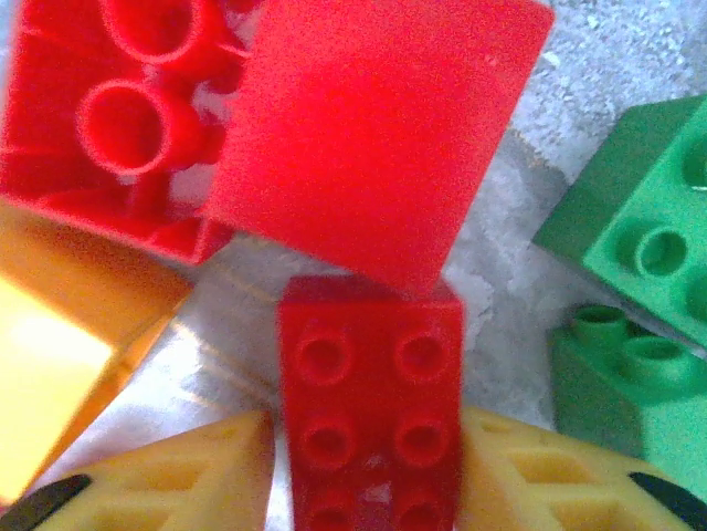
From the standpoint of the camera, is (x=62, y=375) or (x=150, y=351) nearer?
(x=62, y=375)

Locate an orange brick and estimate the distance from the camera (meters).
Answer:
[77,365], 0.060 meters

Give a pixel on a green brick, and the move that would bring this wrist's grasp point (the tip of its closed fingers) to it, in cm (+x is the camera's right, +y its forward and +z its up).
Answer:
(641, 221), offset (4.5, -2.5, 4.3)

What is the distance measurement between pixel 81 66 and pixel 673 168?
0.093m

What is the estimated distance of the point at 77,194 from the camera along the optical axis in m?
0.067

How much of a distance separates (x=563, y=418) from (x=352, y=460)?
4.9 centimetres

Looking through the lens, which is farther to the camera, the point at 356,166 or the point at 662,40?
the point at 662,40

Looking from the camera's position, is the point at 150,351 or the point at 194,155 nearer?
the point at 194,155

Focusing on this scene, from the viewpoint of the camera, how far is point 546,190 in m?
0.086

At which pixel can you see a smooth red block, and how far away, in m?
(370, 133), 0.053 m

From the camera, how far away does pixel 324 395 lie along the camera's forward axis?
0.076 metres

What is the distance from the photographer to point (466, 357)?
0.311ft

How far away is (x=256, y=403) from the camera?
0.096 m

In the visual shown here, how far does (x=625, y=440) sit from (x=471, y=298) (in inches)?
1.45

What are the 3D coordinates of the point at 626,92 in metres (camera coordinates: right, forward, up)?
(0.052, 0.082, 0.033)

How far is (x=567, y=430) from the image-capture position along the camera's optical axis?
0.307 feet

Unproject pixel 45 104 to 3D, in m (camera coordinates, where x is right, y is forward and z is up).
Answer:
(-0.045, 0.062, 0.023)

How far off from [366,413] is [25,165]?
0.066 metres

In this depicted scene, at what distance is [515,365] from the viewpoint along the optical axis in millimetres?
95

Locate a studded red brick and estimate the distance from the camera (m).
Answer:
(370,409), 0.077 m

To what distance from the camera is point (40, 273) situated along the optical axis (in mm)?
61
